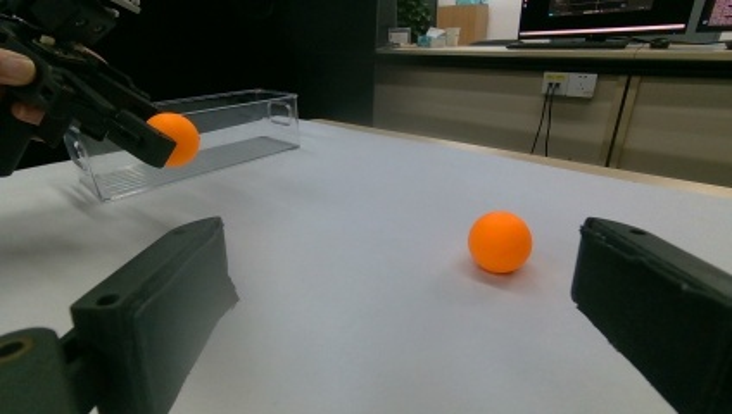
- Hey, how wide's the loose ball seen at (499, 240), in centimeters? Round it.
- 4 centimeters
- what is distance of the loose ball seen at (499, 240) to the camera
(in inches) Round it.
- 9 inches
